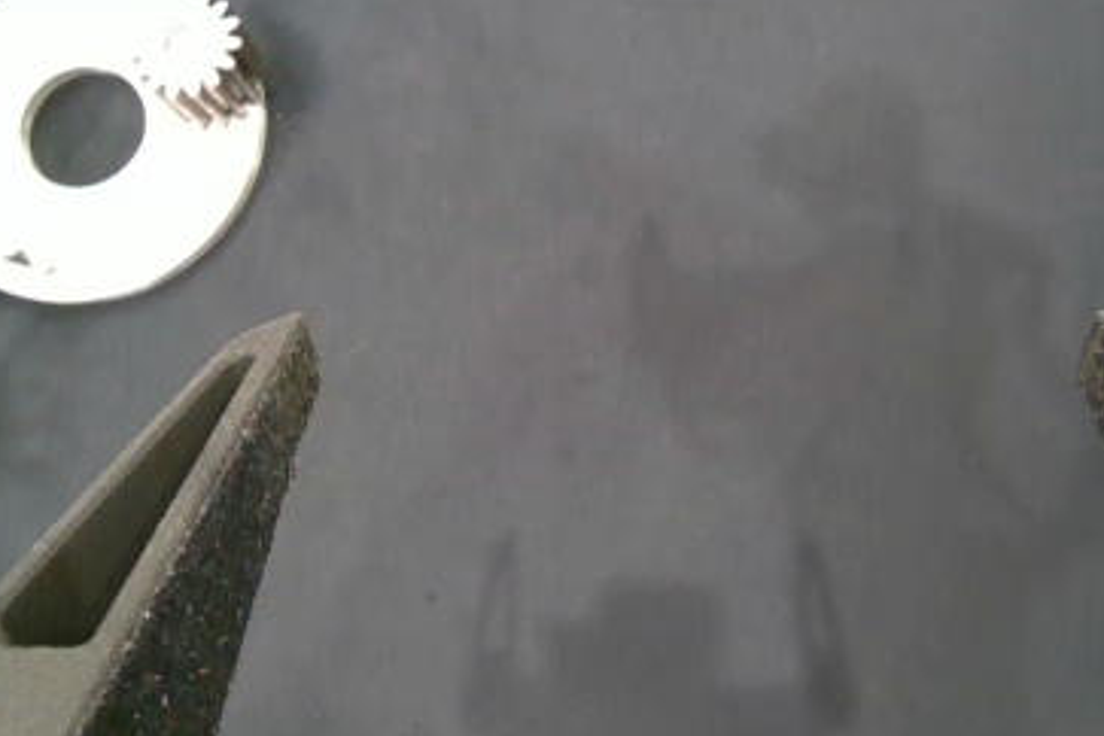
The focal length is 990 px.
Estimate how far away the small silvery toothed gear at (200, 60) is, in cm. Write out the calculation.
True span ~ 3.9 cm
Opposite edges: (172, 29), (244, 108)
Span in pixels = sqrt((244 - 172)**2 + (108 - 29)**2) = 107 px
Distance = focal length * true span / span in pixels = 990 * 3.9 / 107 = 36.1 cm
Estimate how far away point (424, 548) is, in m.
0.35
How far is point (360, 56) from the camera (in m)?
0.39
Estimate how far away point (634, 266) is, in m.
0.37
